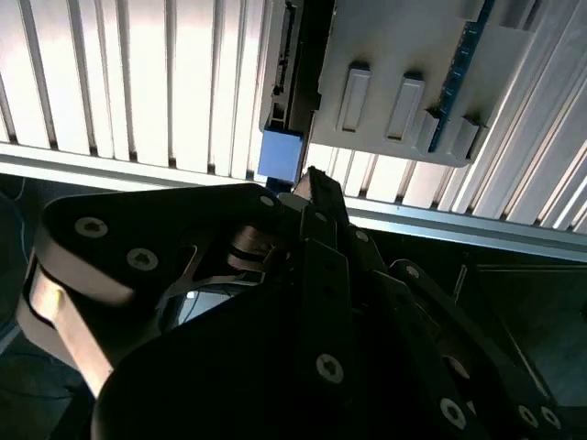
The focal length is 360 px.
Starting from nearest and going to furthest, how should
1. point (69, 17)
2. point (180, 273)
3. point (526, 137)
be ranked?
point (180, 273), point (69, 17), point (526, 137)

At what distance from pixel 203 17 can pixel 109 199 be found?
26.7 cm

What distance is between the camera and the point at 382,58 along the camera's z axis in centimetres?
30.2

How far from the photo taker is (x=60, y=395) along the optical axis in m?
1.938

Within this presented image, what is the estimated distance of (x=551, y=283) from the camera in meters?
1.283

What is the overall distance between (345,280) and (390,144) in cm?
27.5

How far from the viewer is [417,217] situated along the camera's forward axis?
15.43 inches

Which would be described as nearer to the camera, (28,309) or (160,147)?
(28,309)

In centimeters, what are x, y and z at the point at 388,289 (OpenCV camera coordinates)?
(2.5, 1.9, 9.5)

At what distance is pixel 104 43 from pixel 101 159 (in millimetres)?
113

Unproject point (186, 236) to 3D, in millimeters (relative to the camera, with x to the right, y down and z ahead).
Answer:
(-27, 5, 91)

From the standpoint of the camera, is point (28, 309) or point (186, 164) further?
point (186, 164)

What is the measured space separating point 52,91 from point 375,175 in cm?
31.6

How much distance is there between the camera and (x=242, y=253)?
10.9 cm

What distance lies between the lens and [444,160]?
350mm

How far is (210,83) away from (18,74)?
174mm

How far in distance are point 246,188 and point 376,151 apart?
0.255 meters

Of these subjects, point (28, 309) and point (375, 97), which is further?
point (375, 97)

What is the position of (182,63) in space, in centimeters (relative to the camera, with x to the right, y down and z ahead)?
(-9.7, -13.5, 31.6)

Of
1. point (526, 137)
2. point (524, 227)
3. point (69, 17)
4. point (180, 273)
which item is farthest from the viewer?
point (524, 227)

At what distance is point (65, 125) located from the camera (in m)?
0.348

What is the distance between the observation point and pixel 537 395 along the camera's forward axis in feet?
0.278

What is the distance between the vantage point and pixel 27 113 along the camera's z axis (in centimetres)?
34.3
